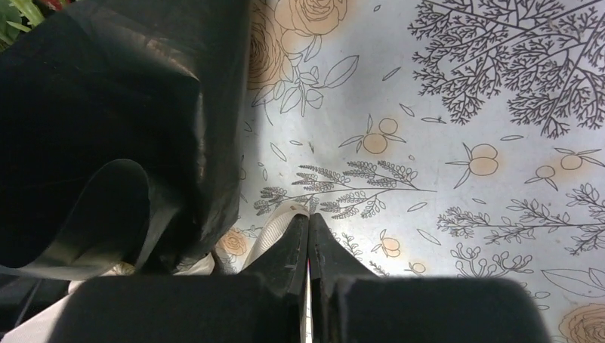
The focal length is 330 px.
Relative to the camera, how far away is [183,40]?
0.455 feet

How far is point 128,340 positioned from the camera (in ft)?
0.099

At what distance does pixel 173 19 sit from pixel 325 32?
0.207 ft

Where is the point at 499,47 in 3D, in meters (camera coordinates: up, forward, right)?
(0.045, 0.116, 0.071)

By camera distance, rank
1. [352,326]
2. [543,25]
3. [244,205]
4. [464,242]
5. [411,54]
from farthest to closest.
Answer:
[244,205], [464,242], [411,54], [543,25], [352,326]

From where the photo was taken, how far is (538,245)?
14.2 cm

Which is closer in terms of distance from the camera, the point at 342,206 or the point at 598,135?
the point at 598,135

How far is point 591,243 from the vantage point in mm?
132

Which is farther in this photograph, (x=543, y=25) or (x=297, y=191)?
(x=297, y=191)

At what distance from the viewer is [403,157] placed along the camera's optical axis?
152mm

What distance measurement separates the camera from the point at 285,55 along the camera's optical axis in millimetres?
155

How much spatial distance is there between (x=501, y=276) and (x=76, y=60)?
21.7 centimetres

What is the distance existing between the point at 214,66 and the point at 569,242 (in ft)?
0.568

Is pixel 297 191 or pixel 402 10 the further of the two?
pixel 297 191

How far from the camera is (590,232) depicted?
130 millimetres

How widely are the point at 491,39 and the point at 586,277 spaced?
0.373ft

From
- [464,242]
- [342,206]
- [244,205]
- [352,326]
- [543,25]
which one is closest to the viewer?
[352,326]

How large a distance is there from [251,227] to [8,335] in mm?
205

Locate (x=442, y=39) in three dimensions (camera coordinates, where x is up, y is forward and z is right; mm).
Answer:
(50, 123, 53)

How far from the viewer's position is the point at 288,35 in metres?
0.149

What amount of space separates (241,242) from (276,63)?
0.441 feet

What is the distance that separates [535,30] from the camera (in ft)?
0.359

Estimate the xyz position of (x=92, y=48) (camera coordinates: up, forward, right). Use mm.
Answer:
(50, 136, -86)
